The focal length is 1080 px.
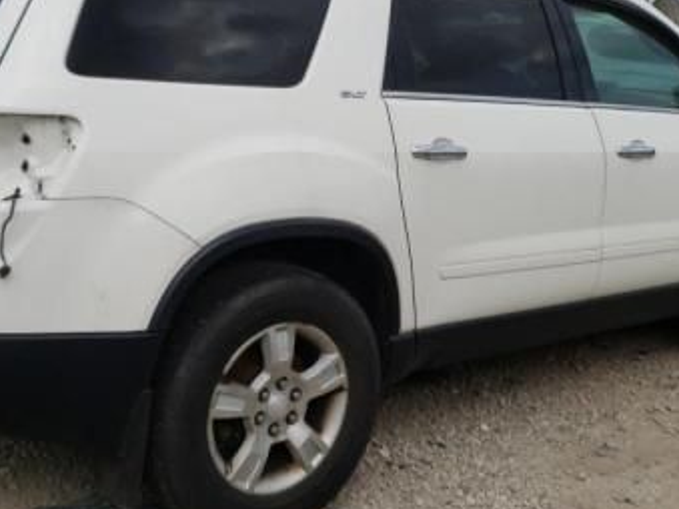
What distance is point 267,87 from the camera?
316cm

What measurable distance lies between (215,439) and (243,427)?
9 cm

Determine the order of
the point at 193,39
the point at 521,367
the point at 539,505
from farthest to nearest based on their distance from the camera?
the point at 521,367, the point at 539,505, the point at 193,39

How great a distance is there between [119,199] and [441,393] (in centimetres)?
220

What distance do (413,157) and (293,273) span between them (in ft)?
1.93

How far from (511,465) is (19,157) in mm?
2151

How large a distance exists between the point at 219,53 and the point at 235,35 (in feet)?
0.30

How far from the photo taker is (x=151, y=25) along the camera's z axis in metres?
2.97

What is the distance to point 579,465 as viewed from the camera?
402 cm

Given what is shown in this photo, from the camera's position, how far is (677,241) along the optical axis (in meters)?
4.58

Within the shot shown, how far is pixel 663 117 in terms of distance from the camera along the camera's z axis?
4.48m

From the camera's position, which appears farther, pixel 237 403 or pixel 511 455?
pixel 511 455

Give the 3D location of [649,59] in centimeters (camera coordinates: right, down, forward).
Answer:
(131, -83, 455)

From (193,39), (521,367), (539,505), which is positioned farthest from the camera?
(521,367)

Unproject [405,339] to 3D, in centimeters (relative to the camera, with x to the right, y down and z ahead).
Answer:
(22, 28, 362)

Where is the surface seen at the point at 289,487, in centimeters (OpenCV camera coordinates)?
(-15, 70, 331)

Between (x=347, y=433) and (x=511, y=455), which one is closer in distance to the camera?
(x=347, y=433)

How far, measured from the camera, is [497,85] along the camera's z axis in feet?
12.7

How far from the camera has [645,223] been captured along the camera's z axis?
4410 mm

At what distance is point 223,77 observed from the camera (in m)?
3.08

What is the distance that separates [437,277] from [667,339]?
7.76ft

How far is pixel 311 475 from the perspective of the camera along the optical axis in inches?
132
